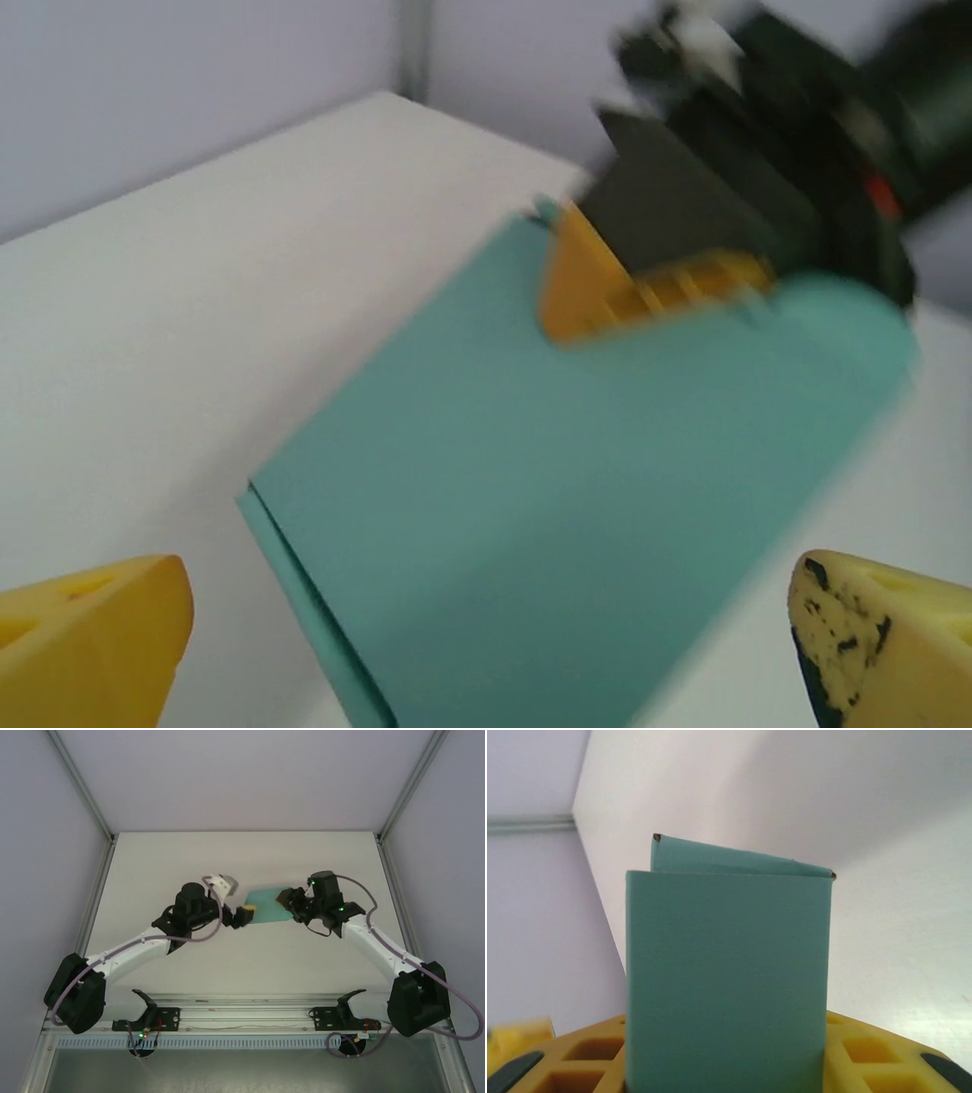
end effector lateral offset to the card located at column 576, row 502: 2.4cm right
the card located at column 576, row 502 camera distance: 16.9cm
